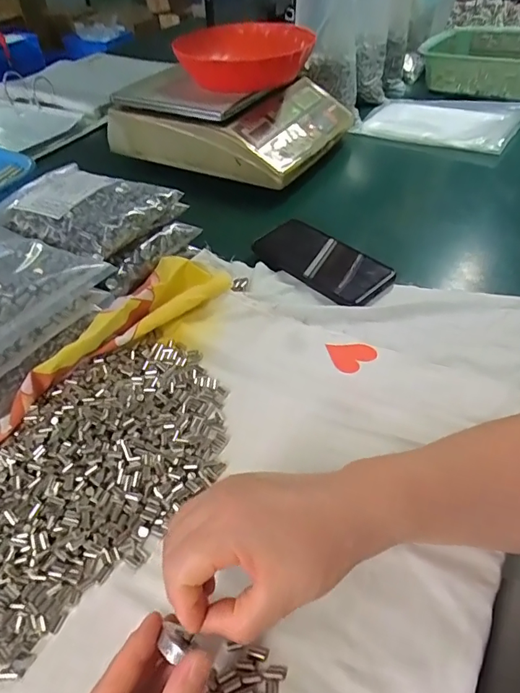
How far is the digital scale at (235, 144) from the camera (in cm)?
76.0
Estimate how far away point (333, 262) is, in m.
0.534
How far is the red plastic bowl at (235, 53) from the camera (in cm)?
73.1
